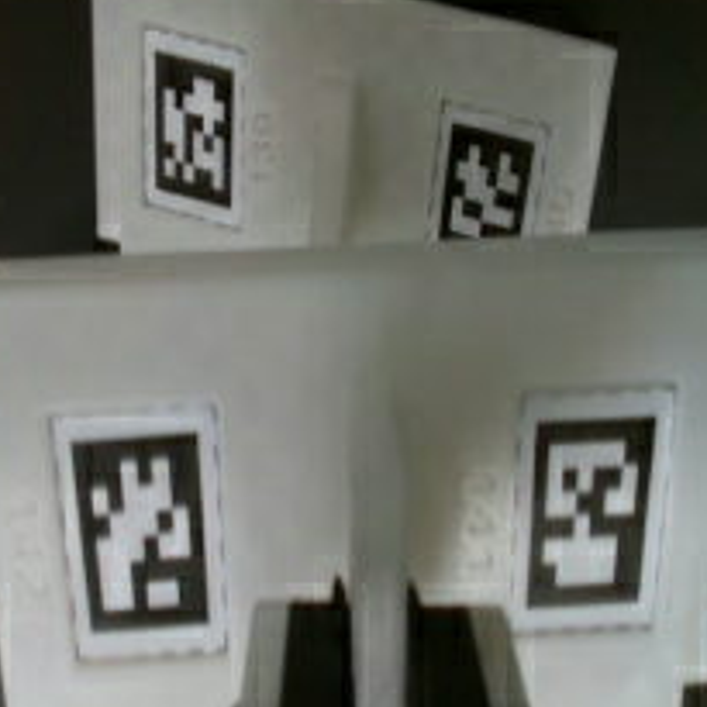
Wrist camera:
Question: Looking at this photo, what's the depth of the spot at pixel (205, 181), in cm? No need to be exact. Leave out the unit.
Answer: 15

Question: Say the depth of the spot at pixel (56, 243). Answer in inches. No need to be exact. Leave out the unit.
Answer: 7

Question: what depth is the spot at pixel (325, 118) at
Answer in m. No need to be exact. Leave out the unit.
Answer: 0.12

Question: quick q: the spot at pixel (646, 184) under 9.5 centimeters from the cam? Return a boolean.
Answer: False

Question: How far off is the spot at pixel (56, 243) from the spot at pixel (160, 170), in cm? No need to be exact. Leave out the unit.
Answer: 4

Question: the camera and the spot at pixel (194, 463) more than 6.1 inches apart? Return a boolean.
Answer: False

